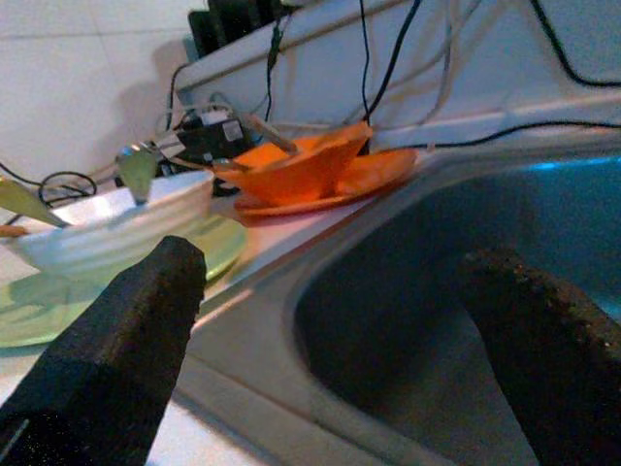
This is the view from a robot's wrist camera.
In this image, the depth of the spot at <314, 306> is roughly 25.2 centimeters.
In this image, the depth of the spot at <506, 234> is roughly 39.8 centimeters.
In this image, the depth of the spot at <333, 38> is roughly 56.0 centimeters.
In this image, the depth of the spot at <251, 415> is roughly 14.6 centimeters.
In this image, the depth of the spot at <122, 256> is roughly 26.3 centimeters.
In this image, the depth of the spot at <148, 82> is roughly 84.3 centimeters.
